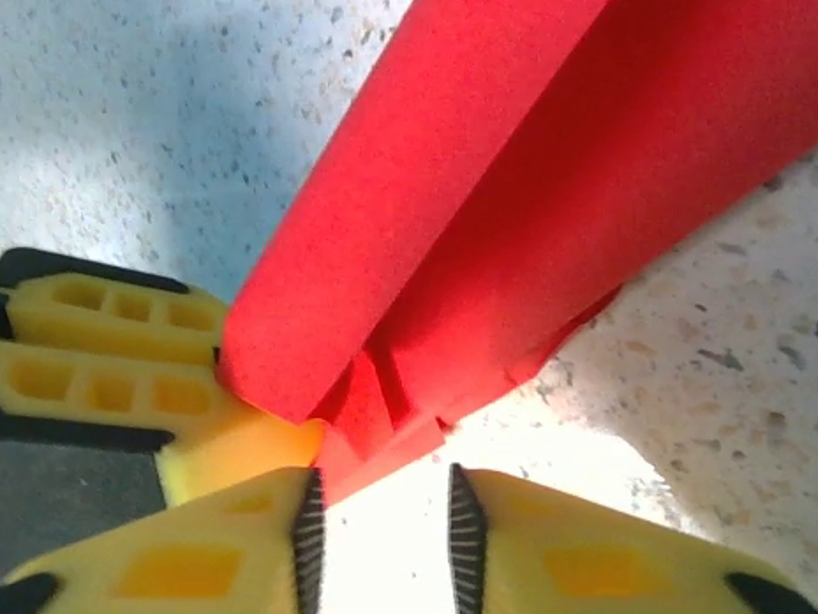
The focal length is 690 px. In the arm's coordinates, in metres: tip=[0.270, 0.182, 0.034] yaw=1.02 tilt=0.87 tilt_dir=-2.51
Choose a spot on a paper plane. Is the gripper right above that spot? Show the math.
Paper plane: pixel (552, 115)
Going straight down, the gripper lands at: (522, 436)
Gap right in the picture ~ 0.014 m
Gap up in the picture ~ 0.051 m
Picture right, in the arm's axes = (cos(yaw), sin(yaw)) = (cos(1.02), sin(1.02)) = (0.523, 0.852)
Picture up, in the arm's axes = (-sin(yaw), cos(yaw)) = (-0.852, 0.523)
Move = gap right * picture right + gap up * picture up = 0.014 * (0.523, 0.852) + 0.051 * (-0.852, 0.523) = (-0.036, 0.039) m
Goal = tip + move = (0.270, 0.182) + (-0.036, 0.039) = (0.234, 0.221) m
Distance to move = sqrt((-0.036)**2 + 0.039**2) = 0.053 m
Lined up (within 0.02 m)? 0.053 >= 0.02, so no
